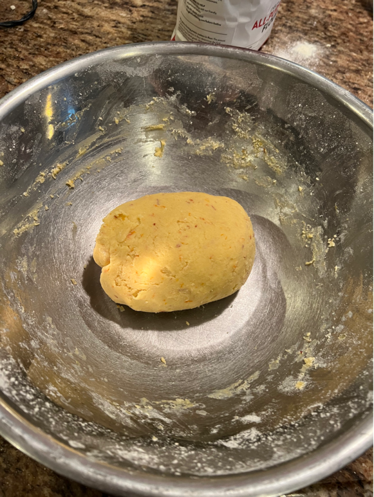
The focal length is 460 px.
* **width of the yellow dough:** 15.0 cm
